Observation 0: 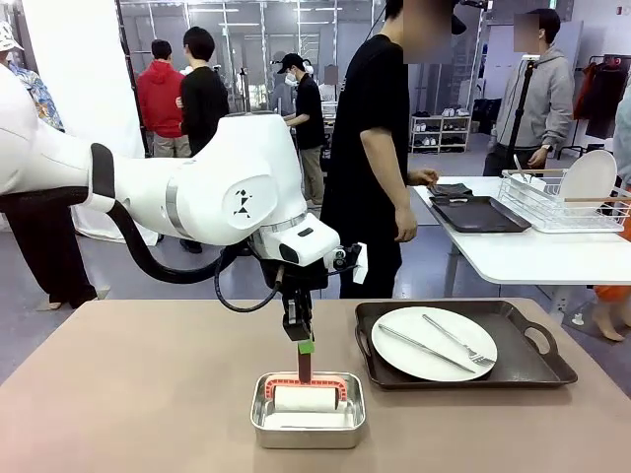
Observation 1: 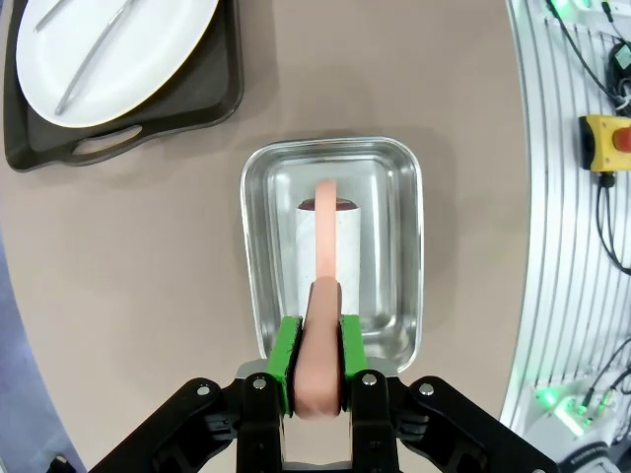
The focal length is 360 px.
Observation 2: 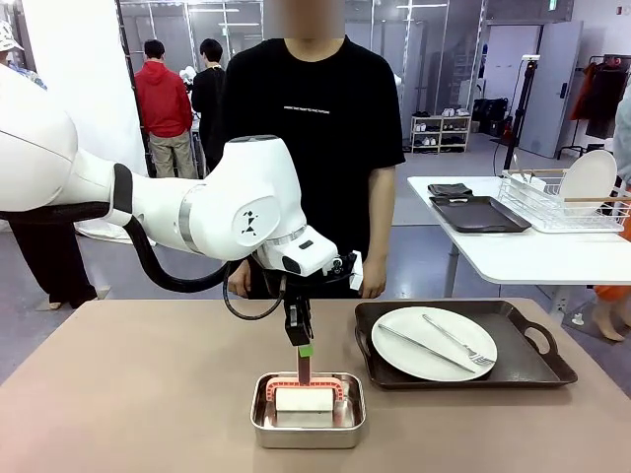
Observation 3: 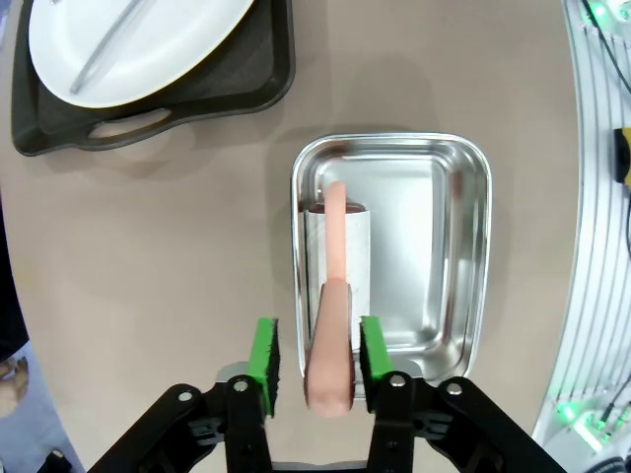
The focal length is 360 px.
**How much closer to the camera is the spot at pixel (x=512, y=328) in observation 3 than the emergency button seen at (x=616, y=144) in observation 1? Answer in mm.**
62 mm

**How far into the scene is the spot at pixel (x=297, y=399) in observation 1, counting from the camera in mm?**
About 112 mm

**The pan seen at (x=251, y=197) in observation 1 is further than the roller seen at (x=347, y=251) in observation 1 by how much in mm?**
About 35 mm

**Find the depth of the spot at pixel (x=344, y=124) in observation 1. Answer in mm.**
About 284 mm

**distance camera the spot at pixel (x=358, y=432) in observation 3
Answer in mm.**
About 317 mm

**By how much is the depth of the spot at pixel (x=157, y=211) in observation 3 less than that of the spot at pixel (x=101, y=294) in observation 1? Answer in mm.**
50 mm

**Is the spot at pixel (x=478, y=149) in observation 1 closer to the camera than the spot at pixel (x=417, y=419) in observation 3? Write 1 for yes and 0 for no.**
0

